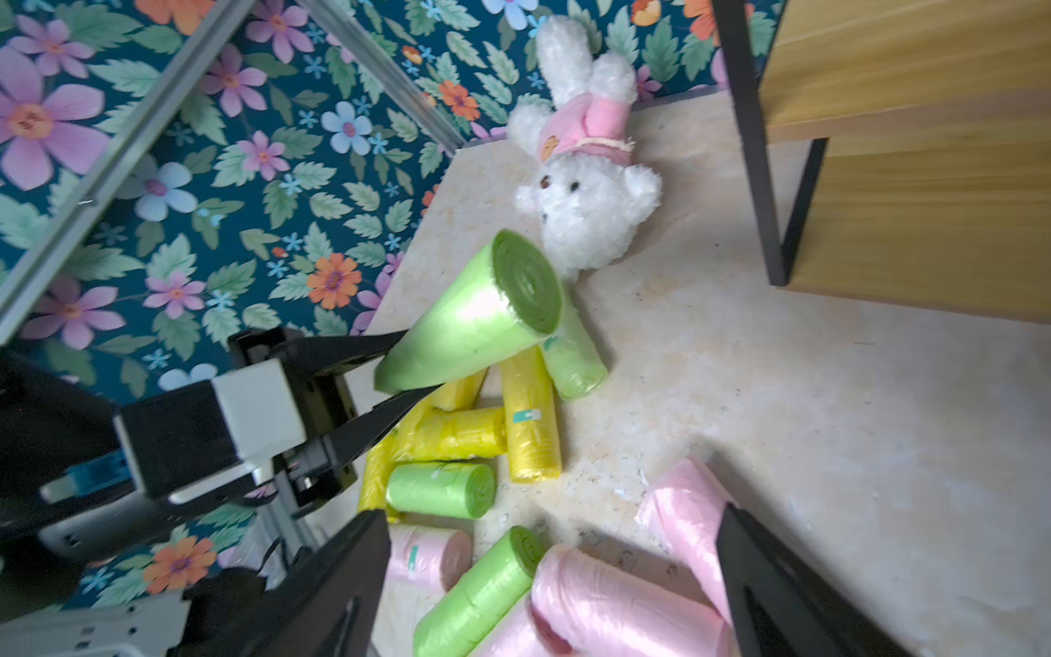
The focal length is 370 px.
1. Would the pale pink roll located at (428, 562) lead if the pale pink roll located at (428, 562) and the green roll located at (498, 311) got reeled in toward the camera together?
No.
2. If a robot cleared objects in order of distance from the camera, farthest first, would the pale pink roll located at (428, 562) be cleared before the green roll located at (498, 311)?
Yes.
